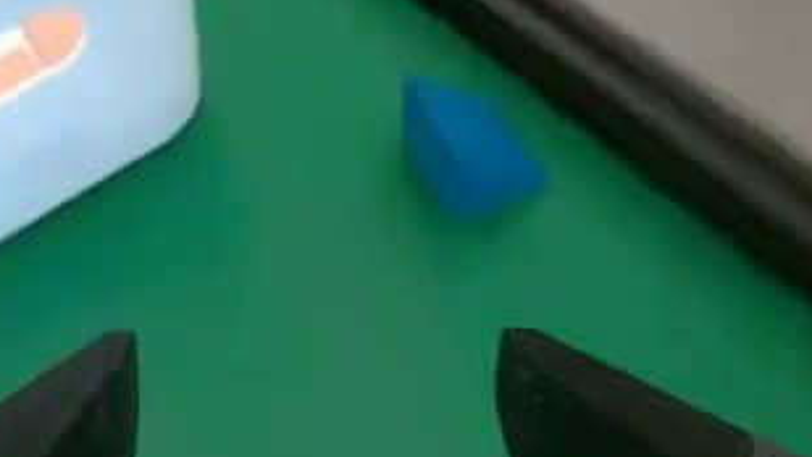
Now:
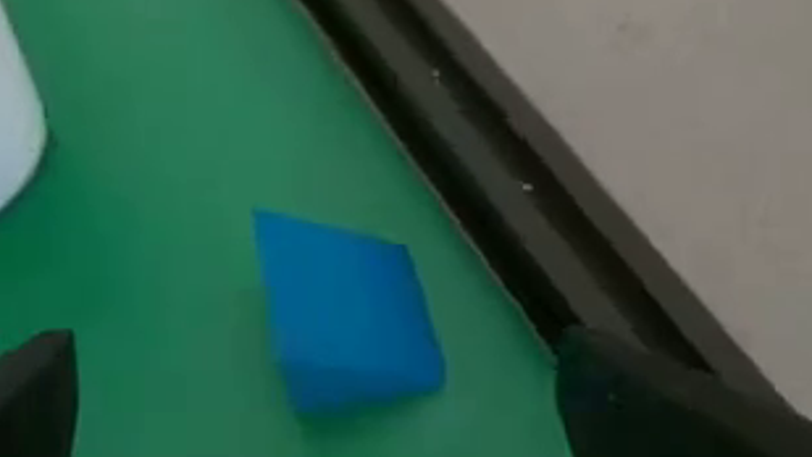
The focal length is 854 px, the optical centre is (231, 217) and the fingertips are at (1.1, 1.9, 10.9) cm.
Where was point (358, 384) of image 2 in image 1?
[490, 191]
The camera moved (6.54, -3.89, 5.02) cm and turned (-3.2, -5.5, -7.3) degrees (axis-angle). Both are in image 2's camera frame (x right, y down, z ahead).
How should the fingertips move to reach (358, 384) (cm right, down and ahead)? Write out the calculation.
In image 1: (490, 191)
Lens distortion: small
Corrected for the turn = (490, 191) rotated by (3.2, 5.5, 7.3) degrees = (587, 181)
Disparity in x = 587 − 358 = 229 px
Pixels from centre = 587 − 231 = 356 px
Depth = (focal length × move right − pixels from centre × move ahead) / disparity = (854 × 6.54 − 356 × 5.02) / 229 = (5585.16 − 1787.12) / 229 = 3798.04 / 229 = 16.6 cm
Right of the camera = (x − centre x) × depth / focal length = (358 − 231) × 16.6 / 854 = 2.5 cm
Down from the camera = (y − centre y) × depth / focal length = (384 − 217) × 16.6 / 854 = 3.2 cm
Offset = (right, down, depth) − fingertips = (2.5, 3.2, 16.6) − (1.1, 1.9, 10.9) = (1.4, 1.3, 5.7) cm
Between the fingers? no
